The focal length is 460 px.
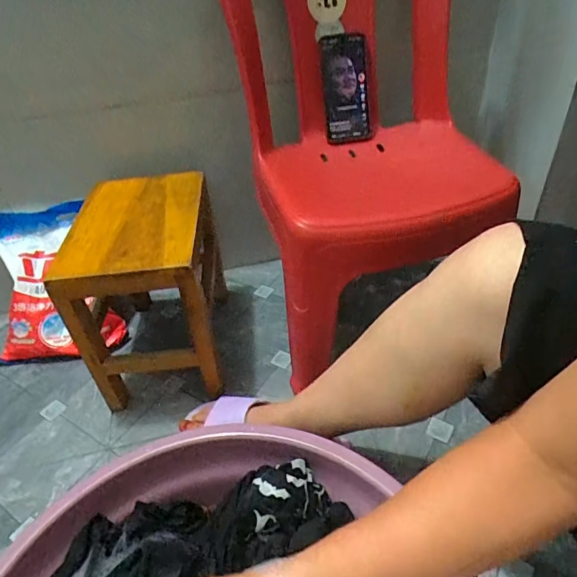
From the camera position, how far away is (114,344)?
887 millimetres

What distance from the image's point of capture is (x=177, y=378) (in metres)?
0.80

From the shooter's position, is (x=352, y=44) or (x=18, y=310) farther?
(x=18, y=310)

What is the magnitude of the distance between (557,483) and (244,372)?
0.56 meters

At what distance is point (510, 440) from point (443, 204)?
0.69m

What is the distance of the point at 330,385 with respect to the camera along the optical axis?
51.2cm

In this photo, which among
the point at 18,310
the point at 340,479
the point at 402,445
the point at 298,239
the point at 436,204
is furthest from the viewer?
the point at 436,204

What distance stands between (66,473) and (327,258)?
51.2 centimetres

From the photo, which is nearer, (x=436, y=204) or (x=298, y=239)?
(x=298, y=239)

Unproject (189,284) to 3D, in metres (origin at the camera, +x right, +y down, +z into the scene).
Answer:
(-0.135, -0.006, 0.620)

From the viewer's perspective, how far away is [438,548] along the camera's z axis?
320 mm

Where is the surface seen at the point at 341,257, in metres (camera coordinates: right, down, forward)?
(0.068, -0.040, 0.584)

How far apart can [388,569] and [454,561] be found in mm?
47

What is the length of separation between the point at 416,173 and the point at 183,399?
57.7 centimetres

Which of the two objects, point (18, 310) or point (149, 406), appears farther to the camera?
point (18, 310)

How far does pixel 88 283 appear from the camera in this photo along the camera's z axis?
59.7cm

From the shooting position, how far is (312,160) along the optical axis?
788mm

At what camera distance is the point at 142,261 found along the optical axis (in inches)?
23.77

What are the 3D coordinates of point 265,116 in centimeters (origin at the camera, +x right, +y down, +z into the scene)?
(-4.0, -29.4, 77.7)

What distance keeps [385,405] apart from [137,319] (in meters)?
0.61

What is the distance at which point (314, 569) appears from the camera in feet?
1.07

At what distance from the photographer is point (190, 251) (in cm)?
62.8

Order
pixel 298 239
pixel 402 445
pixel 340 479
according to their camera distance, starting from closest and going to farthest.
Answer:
pixel 340 479 < pixel 298 239 < pixel 402 445
